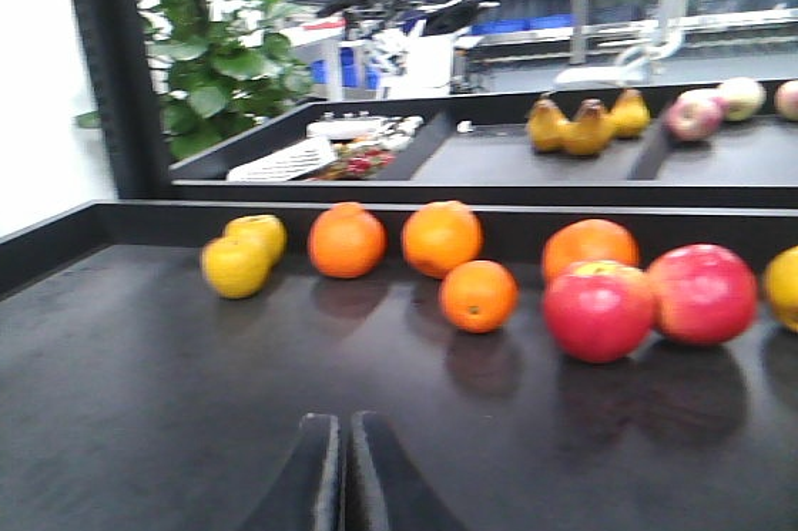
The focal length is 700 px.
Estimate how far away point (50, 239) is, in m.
1.081
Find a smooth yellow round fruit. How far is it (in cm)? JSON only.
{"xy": [235, 264], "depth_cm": 87.8}
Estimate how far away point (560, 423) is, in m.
0.584
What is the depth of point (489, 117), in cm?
168.2
